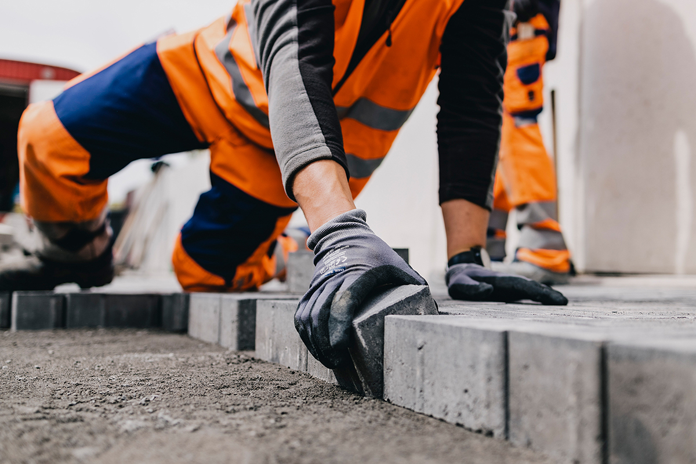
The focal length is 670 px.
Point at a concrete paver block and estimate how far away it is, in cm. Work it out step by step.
Position in the image: (448, 369)
Edges: (384, 332), (505, 402)
Size in the image = √((505 − 384)² + (402 − 332)²) = 140 px
Physical size ≈ 15.3 cm
Distance = focal length × physical size ÷ size in the image = 670 × 15.3 ÷ 140 = 73.2 cm
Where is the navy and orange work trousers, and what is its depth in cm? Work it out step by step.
Position in the image: (156, 128)
Edges: (54, 98), (278, 236)
Size in the image = √((278 − 54)² + (236 − 98)²) = 263 px
Physical size ≈ 55.4 cm
Distance = focal length × physical size ÷ size in the image = 670 × 55.4 ÷ 263 = 141.1 cm
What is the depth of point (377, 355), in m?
0.812
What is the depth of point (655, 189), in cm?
225.4
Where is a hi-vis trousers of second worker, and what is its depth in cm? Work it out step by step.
Position in the image: (526, 160)
Edges: (526, 23), (530, 263)
Size in the image = √((530 − 526)² + (263 − 23)²) = 240 px
Physical size ≈ 71.3 cm
Distance = focal length × physical size ÷ size in the image = 670 × 71.3 ÷ 240 = 199.0 cm
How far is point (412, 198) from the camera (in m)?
2.747
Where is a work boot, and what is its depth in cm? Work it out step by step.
Position in the image: (532, 272)
Edges: (490, 263), (568, 279)
Size in the image = √((568 − 490)² + (279 − 263)²) = 80 px
Physical size ≈ 23.0 cm
Distance = focal length × physical size ÷ size in the image = 670 × 23.0 ÷ 80 = 192.6 cm
